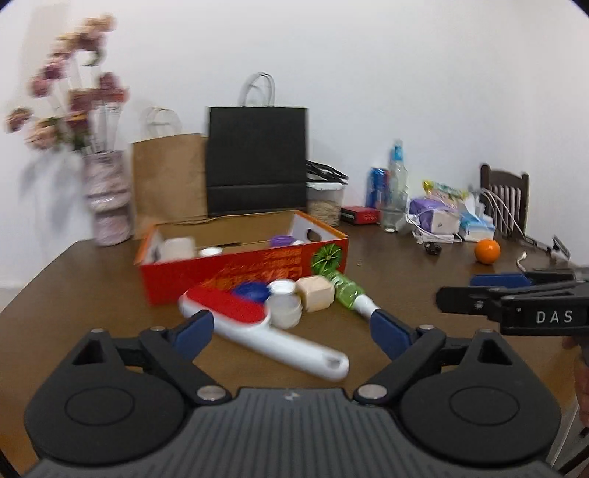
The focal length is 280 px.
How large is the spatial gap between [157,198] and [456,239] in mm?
798

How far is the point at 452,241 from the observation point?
2.079ft

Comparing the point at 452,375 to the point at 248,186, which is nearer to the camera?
the point at 452,375

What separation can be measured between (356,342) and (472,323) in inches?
7.12

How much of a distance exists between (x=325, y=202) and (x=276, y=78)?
387 millimetres

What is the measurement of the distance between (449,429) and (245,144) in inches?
26.00

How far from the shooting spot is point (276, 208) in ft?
2.260

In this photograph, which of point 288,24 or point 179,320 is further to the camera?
point 288,24

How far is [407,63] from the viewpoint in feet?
2.441

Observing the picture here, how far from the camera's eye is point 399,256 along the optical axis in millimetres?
559

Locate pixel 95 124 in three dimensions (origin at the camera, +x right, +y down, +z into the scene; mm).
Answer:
(-504, -307, 512)

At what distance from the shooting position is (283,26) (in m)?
0.617

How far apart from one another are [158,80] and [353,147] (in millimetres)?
617

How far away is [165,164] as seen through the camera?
62.5 cm

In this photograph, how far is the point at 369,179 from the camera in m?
0.846

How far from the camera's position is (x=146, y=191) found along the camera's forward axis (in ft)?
2.080

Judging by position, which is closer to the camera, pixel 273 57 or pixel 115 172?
pixel 115 172

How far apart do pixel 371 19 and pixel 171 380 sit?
3.408ft

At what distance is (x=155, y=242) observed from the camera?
1.544 ft

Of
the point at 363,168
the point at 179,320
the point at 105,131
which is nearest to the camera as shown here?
the point at 179,320

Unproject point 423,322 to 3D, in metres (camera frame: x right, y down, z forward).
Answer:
(0.175, 0.104, 0.332)

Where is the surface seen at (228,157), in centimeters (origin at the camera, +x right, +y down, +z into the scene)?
(-15.6, -21.0, 62.0)

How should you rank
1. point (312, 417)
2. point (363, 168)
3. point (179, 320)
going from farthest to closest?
point (363, 168) → point (179, 320) → point (312, 417)
